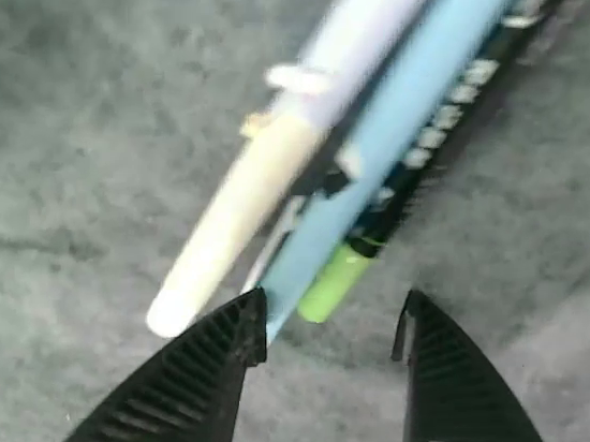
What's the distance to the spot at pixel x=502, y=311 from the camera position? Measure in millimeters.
133 mm

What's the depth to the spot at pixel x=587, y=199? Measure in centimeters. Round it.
11 cm

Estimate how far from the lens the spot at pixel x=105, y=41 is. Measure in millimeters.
101 mm

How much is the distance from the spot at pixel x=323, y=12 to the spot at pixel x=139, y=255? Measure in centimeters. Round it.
8 cm

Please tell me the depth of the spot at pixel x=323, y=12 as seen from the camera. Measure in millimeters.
96 mm

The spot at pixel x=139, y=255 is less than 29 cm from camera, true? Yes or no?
yes

